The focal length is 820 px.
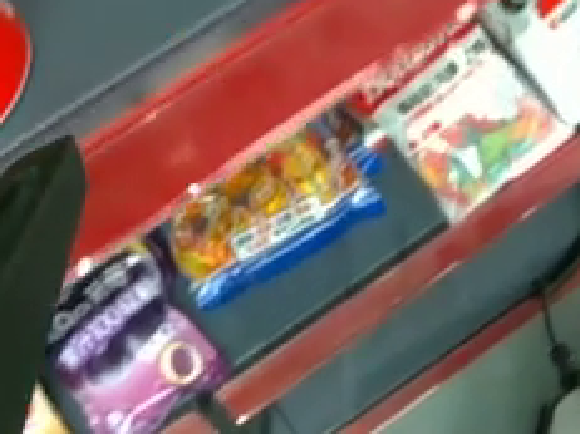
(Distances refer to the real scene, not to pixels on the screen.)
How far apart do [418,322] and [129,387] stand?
1.593 ft

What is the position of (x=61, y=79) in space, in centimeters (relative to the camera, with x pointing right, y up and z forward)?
(-7.0, 4.3, 25.7)

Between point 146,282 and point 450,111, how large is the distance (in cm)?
26.8

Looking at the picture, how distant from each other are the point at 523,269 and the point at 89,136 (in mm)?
857

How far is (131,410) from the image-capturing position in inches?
24.36

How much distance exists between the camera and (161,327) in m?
0.627

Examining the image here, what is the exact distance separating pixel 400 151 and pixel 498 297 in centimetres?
44.2

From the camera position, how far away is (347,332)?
665mm

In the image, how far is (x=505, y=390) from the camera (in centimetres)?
103.1

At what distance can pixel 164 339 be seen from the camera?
2.050 ft

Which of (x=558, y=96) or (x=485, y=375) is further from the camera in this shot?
(x=485, y=375)

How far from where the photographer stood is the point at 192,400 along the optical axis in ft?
2.033

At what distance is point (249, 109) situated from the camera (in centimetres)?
26.5

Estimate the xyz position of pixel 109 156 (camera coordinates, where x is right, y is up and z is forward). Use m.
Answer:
(-0.054, 0.018, 0.250)

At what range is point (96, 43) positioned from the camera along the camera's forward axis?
0.259 metres

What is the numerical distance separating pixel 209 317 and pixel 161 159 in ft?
1.260

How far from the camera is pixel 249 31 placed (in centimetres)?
25.2

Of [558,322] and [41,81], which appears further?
[558,322]

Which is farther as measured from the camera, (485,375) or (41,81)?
(485,375)

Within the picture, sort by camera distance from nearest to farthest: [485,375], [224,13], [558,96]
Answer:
[224,13]
[558,96]
[485,375]

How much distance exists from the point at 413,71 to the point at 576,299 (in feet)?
1.768

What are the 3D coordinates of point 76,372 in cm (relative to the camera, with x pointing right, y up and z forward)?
(-15.9, -11.7, 63.0)

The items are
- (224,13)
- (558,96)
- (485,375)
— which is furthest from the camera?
(485,375)
